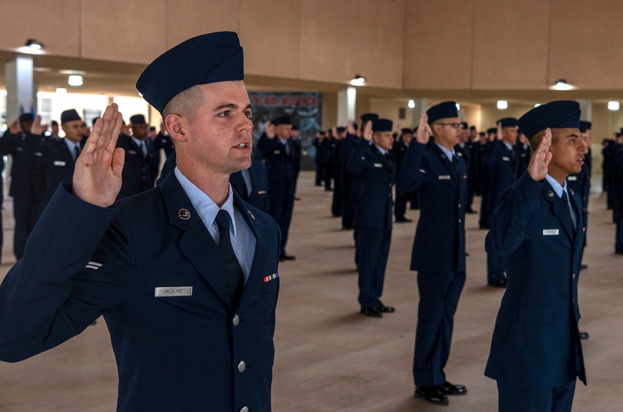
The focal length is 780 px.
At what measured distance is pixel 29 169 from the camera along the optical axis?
27.9 feet

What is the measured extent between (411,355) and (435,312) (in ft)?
3.27

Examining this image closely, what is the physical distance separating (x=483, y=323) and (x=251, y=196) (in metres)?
2.43

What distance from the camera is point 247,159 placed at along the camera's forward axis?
1709 millimetres

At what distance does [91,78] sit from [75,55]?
22.3ft

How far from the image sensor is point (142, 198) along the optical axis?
1674 millimetres

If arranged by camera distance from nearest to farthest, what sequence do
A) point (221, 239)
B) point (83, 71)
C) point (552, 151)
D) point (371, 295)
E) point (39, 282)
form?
point (39, 282)
point (221, 239)
point (552, 151)
point (371, 295)
point (83, 71)

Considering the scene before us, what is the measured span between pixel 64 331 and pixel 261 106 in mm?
29142

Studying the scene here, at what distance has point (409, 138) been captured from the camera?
16.6 m

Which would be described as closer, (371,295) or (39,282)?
(39,282)

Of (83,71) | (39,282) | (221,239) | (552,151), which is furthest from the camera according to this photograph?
(83,71)

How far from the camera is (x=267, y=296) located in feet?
5.70

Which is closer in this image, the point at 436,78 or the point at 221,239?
the point at 221,239

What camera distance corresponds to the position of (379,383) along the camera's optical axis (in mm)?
5191

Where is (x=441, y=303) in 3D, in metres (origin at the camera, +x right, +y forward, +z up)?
(0.84, 5.01, -0.63)

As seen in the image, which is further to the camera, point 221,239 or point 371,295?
point 371,295

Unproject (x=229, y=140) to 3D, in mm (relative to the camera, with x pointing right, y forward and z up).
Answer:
(-179, 1694, 143)

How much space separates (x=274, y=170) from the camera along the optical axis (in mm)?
10696

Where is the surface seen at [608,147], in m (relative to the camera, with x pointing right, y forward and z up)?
(7.47, 19.62, 1.47)

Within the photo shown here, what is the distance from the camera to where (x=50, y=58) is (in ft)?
51.7

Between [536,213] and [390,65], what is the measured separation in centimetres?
1956

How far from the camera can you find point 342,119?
2200 cm

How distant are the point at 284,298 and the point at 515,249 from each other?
4724 mm
